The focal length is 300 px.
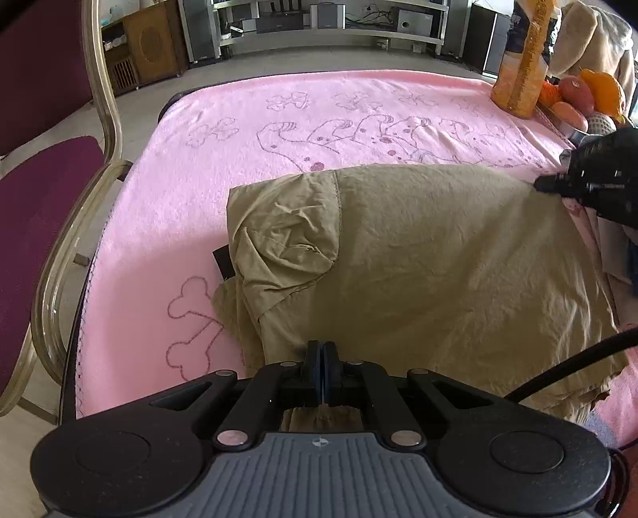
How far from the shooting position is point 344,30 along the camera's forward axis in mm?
1493

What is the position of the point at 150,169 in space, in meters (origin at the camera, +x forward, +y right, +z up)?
(0.284, -0.197, 0.129)

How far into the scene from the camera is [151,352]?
0.174m

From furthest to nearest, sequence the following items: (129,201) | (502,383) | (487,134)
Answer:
(487,134)
(129,201)
(502,383)

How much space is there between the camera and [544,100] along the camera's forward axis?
1.167 feet

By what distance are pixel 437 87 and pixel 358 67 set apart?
140.8 cm

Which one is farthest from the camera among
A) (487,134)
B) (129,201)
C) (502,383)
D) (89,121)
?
(89,121)

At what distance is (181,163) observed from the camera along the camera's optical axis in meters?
0.284

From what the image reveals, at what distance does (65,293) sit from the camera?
204 millimetres

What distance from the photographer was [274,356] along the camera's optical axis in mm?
141

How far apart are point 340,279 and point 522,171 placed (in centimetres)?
29.8

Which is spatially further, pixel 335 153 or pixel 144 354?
pixel 335 153

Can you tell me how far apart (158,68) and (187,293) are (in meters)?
2.177

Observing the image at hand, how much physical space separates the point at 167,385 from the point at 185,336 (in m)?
0.035

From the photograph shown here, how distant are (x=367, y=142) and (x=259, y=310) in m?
0.238

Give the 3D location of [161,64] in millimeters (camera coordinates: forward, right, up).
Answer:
(1409, -1096, 1482)

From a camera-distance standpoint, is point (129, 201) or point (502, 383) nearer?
point (502, 383)

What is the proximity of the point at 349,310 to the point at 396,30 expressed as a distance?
2.322 m

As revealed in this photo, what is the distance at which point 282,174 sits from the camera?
0.265 m

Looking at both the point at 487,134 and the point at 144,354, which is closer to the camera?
the point at 144,354

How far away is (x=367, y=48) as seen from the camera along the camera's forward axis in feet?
5.598

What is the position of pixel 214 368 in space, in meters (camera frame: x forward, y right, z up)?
(0.169, -0.066, -0.054)

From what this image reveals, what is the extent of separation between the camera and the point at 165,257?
0.215 m
